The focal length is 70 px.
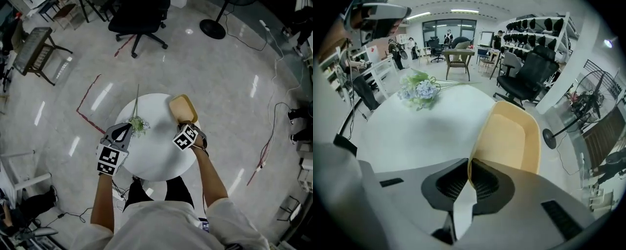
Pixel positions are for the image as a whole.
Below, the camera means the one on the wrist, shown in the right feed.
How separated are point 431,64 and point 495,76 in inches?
110.36

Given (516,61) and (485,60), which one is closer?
(516,61)

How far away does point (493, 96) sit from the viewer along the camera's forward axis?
4.785 feet

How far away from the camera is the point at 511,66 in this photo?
872 millimetres

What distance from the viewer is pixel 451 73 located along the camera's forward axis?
193.3 centimetres

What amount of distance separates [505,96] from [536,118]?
0.851 meters

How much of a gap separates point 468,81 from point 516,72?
111.5 centimetres

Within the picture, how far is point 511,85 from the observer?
86.4 cm

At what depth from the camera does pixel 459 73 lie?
78.20 inches

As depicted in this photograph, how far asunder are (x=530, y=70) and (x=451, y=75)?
187.0 centimetres

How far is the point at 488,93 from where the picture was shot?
1517 mm

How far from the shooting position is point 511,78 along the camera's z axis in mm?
1019

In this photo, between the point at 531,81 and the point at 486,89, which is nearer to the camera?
the point at 531,81

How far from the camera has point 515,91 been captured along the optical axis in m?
0.797

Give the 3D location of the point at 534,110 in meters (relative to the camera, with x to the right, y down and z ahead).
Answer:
(1.536, -0.321, 1.427)

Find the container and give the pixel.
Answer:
[511,141]

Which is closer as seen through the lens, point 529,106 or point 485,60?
point 529,106

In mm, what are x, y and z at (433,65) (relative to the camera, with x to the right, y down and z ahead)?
(-1555, -2465, 2469)
